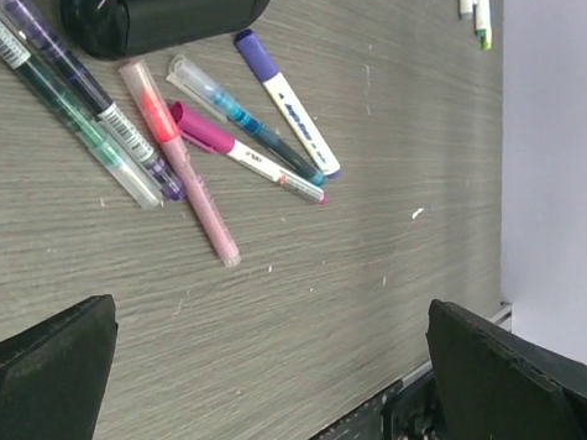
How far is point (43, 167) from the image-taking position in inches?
8.58

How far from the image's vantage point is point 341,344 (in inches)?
16.15

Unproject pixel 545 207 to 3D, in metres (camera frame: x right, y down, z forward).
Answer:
(0.348, -0.017, 0.747)

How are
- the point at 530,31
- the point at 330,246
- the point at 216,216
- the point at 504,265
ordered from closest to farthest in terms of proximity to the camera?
the point at 216,216 → the point at 330,246 → the point at 530,31 → the point at 504,265

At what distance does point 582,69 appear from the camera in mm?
707

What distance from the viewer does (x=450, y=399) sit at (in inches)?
5.06

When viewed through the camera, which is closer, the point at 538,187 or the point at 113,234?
the point at 113,234

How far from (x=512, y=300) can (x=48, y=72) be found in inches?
28.94

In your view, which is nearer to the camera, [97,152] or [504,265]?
[97,152]

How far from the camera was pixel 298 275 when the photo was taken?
14.29 inches

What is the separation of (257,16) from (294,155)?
8.7cm

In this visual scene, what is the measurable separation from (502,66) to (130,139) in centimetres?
62.4

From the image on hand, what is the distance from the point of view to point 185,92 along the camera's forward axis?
0.902 feet

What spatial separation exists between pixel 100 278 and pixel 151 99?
0.086 m

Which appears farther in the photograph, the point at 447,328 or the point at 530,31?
the point at 530,31

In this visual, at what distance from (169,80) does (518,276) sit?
0.656m

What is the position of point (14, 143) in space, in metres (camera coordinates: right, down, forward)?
(-0.110, -0.030, 0.208)

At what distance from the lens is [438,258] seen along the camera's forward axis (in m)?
0.565

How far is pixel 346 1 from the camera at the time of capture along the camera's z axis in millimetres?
407

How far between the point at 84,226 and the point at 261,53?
0.482 feet

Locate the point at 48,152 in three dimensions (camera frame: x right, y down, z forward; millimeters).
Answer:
(-101, -28, 219)

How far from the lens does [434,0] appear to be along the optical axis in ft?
1.773

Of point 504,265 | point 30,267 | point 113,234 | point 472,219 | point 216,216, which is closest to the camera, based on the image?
point 30,267
